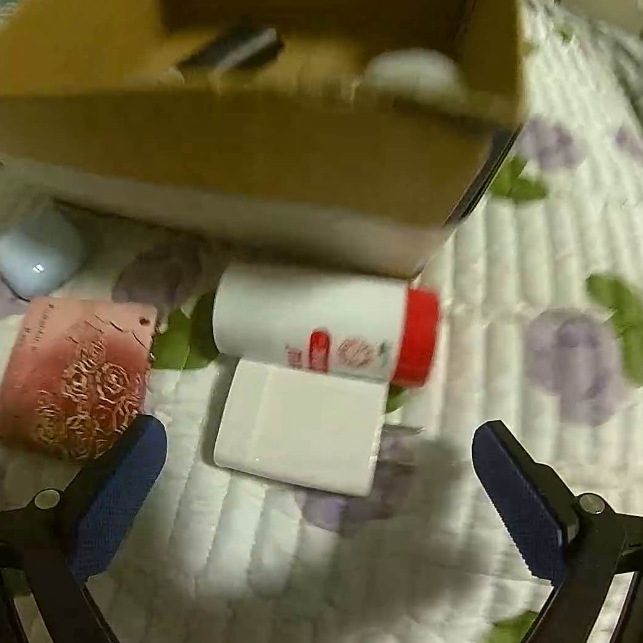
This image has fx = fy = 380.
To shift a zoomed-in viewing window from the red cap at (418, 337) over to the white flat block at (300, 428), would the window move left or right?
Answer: left
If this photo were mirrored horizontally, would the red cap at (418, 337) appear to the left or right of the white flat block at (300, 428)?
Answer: left
